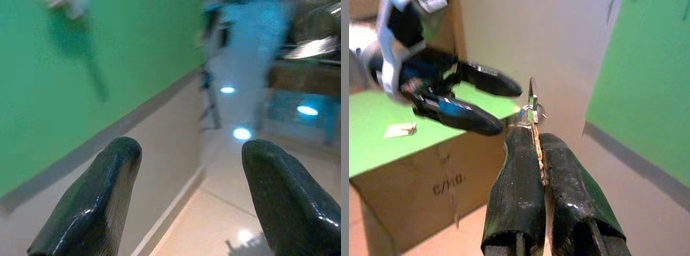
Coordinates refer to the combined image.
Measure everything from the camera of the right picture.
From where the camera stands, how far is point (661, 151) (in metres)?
0.355

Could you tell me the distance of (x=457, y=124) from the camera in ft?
0.595

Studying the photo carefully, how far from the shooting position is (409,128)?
0.622m

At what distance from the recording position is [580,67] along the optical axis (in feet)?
1.479

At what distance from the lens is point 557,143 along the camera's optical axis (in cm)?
7.9

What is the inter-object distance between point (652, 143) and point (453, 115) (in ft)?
1.114

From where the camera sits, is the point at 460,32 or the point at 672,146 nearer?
the point at 672,146

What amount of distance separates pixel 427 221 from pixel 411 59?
2.725 feet

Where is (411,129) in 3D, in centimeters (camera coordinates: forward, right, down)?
(62.3, -30.7, 1.2)

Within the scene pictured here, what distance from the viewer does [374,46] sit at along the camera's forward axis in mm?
188

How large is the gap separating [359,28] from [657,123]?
15.90 inches

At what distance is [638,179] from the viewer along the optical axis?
16.99 inches

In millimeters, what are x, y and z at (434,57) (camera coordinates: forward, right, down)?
(199, -77, -62)

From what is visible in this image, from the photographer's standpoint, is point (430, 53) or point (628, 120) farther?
point (628, 120)

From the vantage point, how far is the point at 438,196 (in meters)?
0.803

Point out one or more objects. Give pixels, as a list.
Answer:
- keys (532, 104)

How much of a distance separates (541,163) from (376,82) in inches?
7.64

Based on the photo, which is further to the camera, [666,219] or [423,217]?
[423,217]
